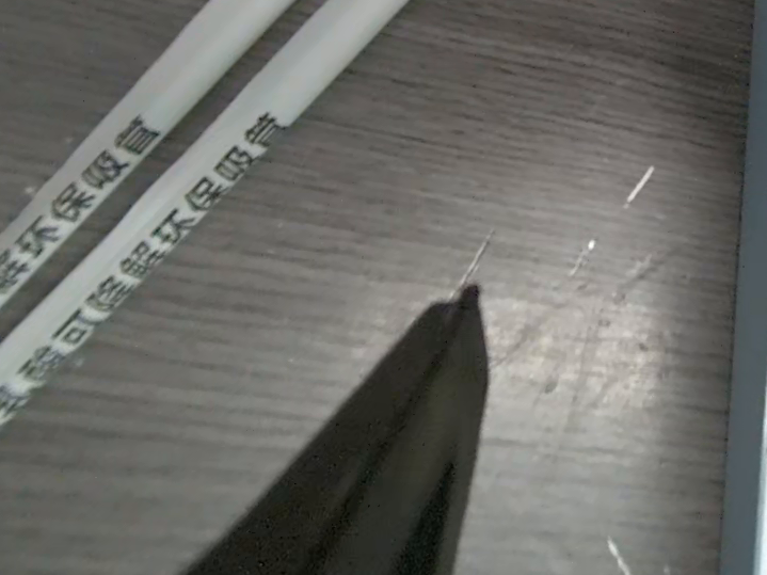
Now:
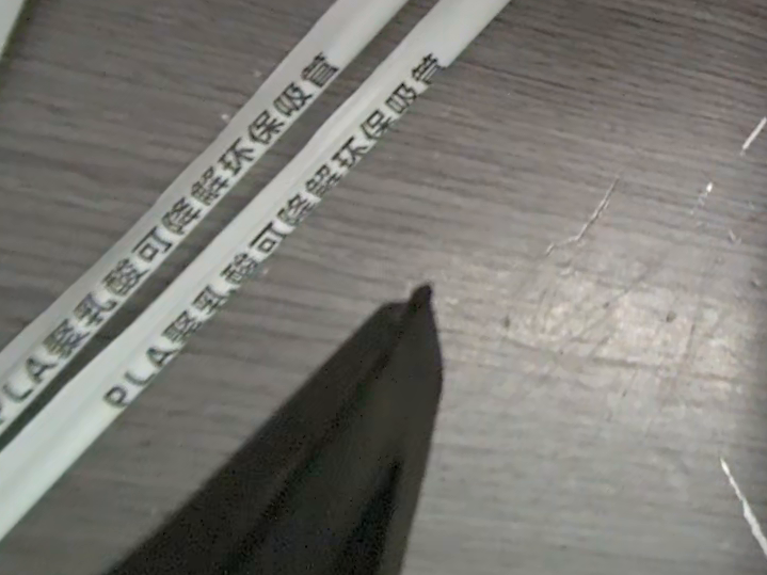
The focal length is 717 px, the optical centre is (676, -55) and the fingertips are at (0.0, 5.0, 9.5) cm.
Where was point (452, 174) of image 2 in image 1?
[298, 244]
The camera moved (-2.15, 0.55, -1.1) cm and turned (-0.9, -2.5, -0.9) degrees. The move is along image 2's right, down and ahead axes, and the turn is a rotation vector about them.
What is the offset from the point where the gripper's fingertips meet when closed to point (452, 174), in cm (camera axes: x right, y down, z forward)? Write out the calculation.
In image 1: (298, 244)
Lens distortion: small
Without the rotation = (298, 244) rotated by (0.9, 2.5, 0.9) degrees = (335, 219)
Parallax in x = 335 - 452 = -117 px
Pixels from centre = 335 - 676 = -341 px
Depth = (focal length · move right - pixels from centre · move ahead) / parallax = (717 · (-2.15) - (-341) · (-1.1)) / (-117) = (-1541.55 - 375.1) / (-117) = -1916.65 / (-117) = 16.4 cm
Right of the camera ≈ -5.1 cm
Down from the camera ≈ 4.9 cm
From the fingertips = (right, down, depth) - fingertips = (-5.1, 4.9, 16.4) - (0.0, 5.0, 9.5) = (-5.1, -0.1, 6.9) cm
Between the fingers? no
